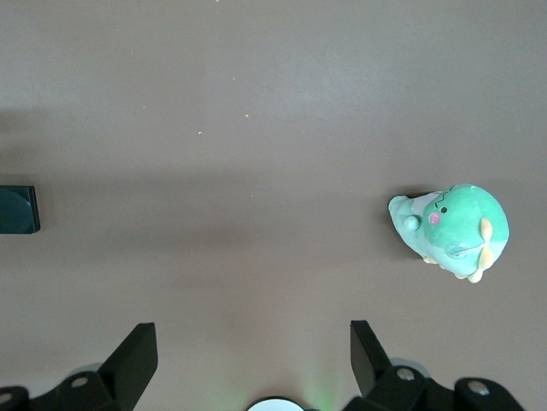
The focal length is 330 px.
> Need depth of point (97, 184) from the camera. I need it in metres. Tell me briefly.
The distance between the lens and point (97, 184) is 0.568 m.
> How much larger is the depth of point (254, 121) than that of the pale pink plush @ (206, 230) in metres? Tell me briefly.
This photo doesn't show any pale pink plush.
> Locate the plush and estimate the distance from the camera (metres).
(453, 229), 0.424 m
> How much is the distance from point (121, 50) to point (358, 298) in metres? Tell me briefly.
Straight-line distance, point (121, 50) to point (358, 298): 0.592 m.
